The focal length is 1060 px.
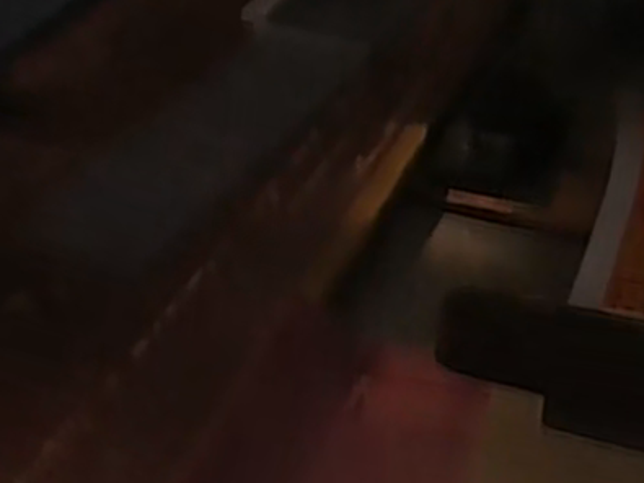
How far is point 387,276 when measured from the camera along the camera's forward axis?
61.3 cm

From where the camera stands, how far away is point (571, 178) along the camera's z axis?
69.4 cm

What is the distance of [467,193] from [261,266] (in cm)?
15.9

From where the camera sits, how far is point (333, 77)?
803mm

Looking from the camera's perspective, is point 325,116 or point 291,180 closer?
point 291,180

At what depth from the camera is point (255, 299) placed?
58.8 centimetres

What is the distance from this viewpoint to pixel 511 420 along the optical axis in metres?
0.520

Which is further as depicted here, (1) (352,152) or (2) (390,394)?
(1) (352,152)

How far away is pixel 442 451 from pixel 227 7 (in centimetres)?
51.4

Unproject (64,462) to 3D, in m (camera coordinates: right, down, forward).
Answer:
(-0.120, 0.103, 0.501)

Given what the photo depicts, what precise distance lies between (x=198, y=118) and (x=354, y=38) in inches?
6.58

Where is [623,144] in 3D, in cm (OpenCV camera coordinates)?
(19.5, -6.3, 67.6)

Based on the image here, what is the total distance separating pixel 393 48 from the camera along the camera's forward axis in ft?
2.742

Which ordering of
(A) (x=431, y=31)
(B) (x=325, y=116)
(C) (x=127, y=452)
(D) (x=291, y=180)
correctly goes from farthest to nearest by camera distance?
(A) (x=431, y=31)
(B) (x=325, y=116)
(D) (x=291, y=180)
(C) (x=127, y=452)

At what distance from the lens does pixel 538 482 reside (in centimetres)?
49.1

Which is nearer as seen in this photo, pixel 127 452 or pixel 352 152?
pixel 127 452

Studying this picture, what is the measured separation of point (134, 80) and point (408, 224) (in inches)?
10.49

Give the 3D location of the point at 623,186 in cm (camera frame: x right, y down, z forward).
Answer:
(19.4, -3.5, 67.2)

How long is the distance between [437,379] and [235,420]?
0.352 feet

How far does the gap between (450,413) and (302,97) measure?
325mm

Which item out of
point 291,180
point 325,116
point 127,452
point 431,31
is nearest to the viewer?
point 127,452

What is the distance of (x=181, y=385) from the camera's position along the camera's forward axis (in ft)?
1.749

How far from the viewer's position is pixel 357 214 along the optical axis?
0.652 meters
